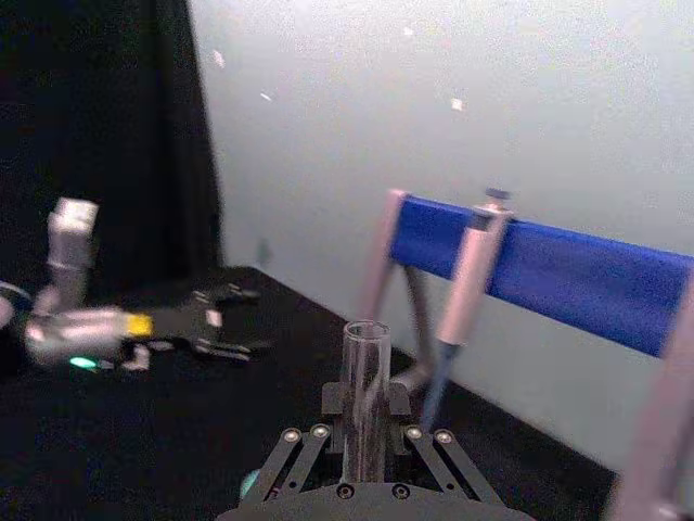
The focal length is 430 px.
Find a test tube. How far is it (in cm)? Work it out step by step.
Location: (364, 377)
Edges: (343, 401), (387, 402)
Apparent size = √((387 - 343)² + (402 - 401)²) = 44 px
Real size ≈ 1.5 cm
Depth = focal length × real size / apparent size = 430 × 1.5 / 44 = 14.7 cm
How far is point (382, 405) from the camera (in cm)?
14.2
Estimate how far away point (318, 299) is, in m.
0.82
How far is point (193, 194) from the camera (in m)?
1.03
